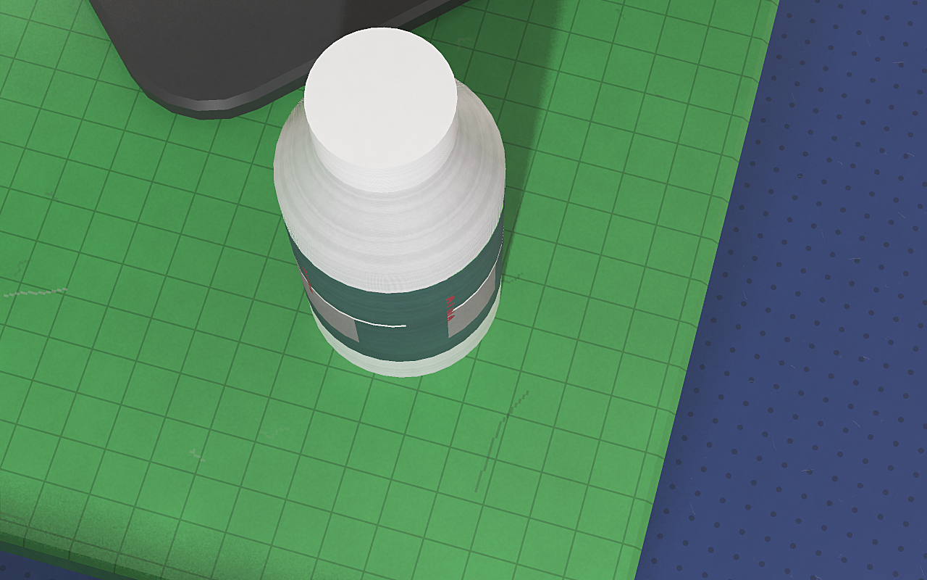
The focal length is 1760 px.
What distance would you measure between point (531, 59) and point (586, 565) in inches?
5.40

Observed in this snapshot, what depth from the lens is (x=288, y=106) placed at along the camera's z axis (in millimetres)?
471

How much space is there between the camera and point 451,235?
36.7cm

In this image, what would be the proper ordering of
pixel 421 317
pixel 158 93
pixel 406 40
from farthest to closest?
pixel 158 93 → pixel 421 317 → pixel 406 40

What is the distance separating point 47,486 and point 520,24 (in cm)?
17.4

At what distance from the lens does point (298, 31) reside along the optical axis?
1.531 ft

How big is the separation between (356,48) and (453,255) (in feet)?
0.166

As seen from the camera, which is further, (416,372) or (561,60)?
(561,60)

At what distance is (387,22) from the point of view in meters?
0.467

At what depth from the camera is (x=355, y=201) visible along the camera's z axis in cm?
35.6

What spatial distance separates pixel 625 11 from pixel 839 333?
0.742 meters

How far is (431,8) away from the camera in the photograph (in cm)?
47.0

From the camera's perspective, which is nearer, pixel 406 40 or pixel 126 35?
pixel 406 40

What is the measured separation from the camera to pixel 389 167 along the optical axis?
339 millimetres

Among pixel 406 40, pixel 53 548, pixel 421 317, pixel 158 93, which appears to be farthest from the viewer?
pixel 158 93

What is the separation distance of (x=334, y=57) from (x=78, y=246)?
0.459 feet

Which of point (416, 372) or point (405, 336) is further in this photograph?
point (416, 372)

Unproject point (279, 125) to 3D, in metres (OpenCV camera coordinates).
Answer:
(-0.049, -0.044, 0.469)

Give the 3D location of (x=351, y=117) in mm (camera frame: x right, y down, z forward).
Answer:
(-22, -33, 342)

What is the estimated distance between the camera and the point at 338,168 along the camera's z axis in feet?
1.135

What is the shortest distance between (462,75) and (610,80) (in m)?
0.040

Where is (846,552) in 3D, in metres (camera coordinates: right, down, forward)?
(0.248, 0.169, 1.138)

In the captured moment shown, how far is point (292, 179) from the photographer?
14.50 inches
